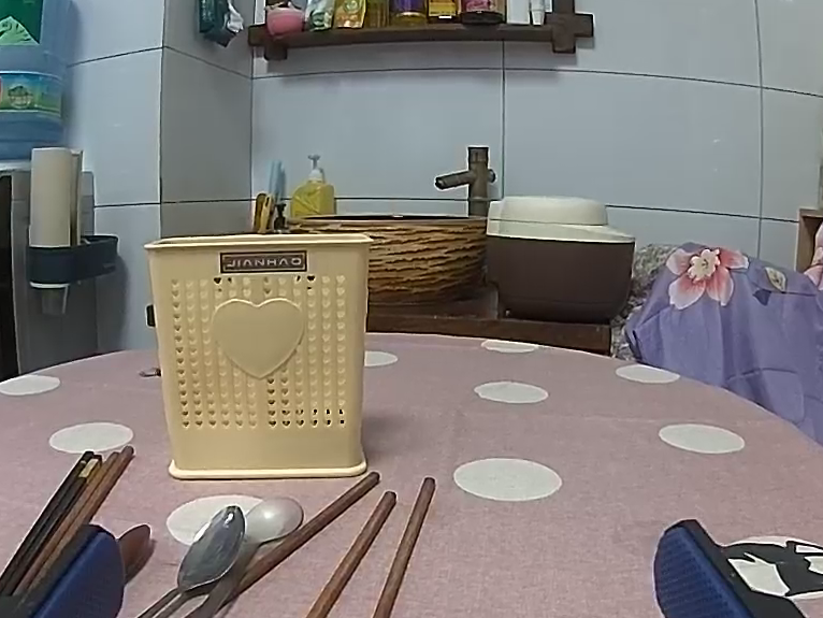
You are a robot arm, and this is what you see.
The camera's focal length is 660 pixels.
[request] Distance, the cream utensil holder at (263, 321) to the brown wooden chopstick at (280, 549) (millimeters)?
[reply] Roughly 143 mm in a straight line.
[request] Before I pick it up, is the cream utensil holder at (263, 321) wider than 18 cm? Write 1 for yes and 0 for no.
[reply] 0
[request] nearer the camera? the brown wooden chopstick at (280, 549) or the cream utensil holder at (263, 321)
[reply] Closer: the brown wooden chopstick
